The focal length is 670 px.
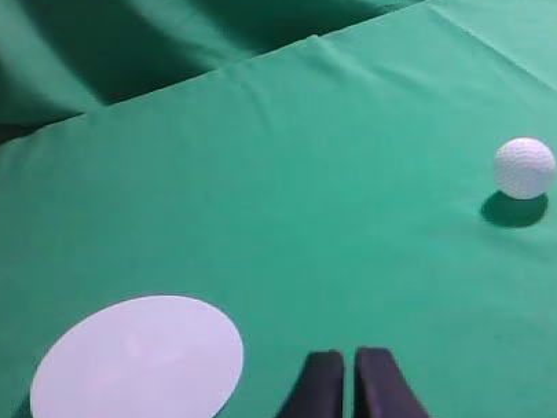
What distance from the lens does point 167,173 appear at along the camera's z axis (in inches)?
23.04

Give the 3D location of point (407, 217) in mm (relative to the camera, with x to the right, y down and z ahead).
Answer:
(88, 6, 454)

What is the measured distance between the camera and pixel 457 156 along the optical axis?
498mm

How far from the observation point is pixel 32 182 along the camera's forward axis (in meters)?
0.633

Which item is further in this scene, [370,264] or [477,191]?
[477,191]

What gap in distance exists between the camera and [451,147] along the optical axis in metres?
0.508

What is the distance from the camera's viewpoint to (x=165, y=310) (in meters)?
0.431

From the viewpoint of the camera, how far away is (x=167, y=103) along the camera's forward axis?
27.56 inches

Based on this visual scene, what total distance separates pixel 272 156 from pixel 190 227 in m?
0.100

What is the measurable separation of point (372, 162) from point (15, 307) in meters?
0.275

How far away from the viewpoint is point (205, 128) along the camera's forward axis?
63.7cm

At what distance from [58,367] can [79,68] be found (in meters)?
0.419

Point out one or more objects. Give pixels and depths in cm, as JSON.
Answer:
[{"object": "ball", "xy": [526, 167], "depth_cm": 41.4}, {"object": "flat white plate", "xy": [136, 377], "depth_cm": 39.2}]

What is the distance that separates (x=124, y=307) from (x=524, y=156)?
10.62 inches

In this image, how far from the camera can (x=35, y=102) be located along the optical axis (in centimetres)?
71.6

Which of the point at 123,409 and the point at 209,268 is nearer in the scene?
the point at 123,409

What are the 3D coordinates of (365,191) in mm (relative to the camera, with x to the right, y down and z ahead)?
(63, -13, 492)

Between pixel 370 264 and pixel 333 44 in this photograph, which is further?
pixel 333 44
